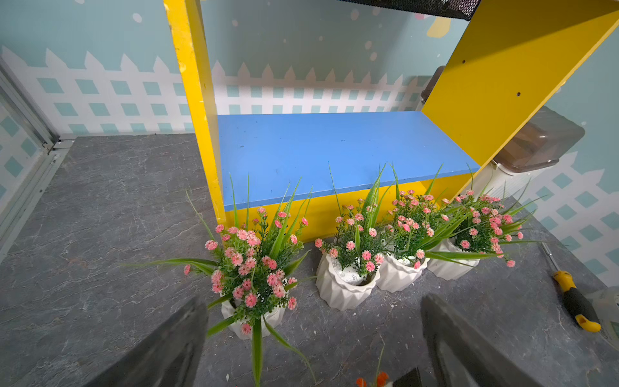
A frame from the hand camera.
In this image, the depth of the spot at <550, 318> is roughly 41.1 cm.
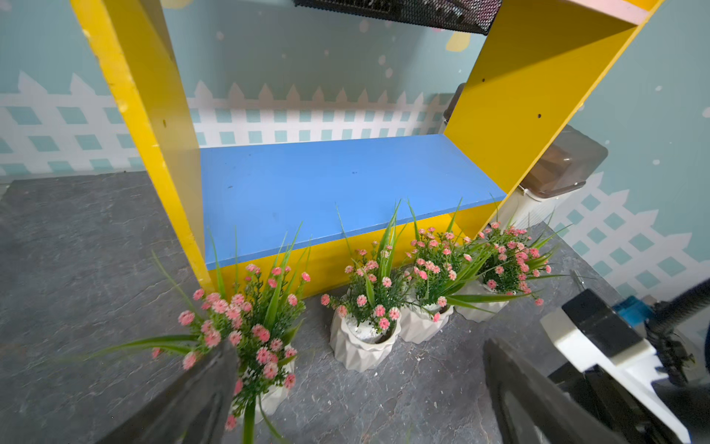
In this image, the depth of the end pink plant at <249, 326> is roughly 22.5 cm.
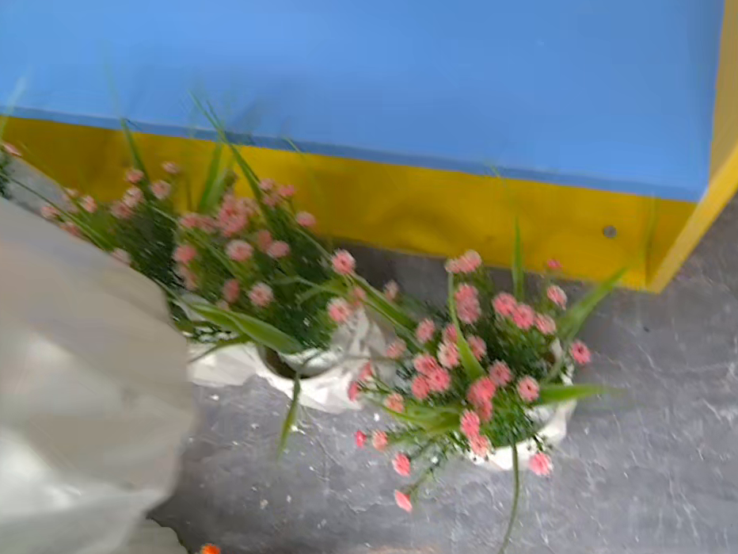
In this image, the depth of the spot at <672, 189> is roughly 24.9 cm.
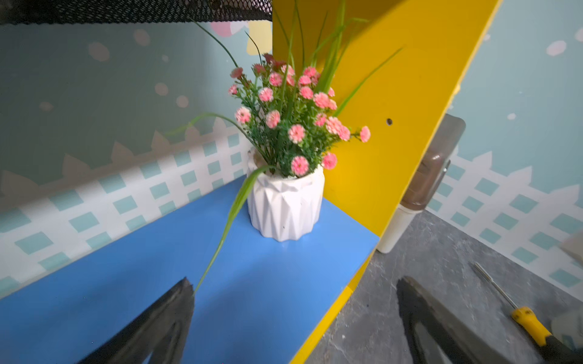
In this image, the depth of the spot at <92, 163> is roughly 32.8 cm.
